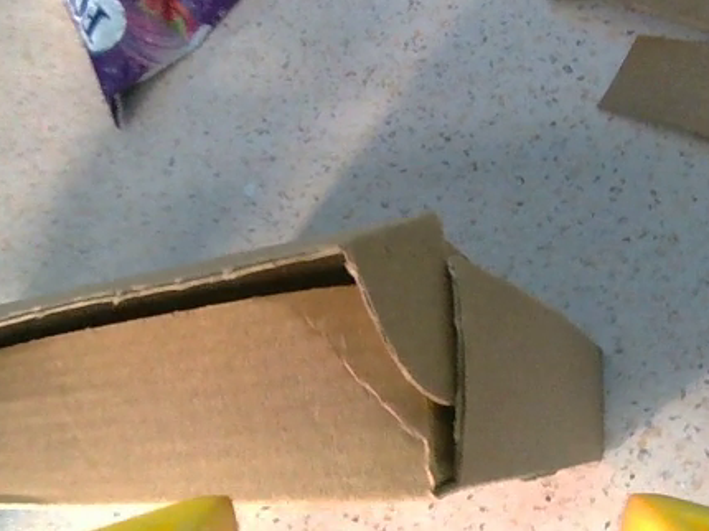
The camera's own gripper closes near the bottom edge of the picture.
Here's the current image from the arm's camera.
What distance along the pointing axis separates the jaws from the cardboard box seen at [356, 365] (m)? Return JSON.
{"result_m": 0.023}
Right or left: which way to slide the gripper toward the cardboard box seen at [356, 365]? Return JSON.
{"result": "left"}
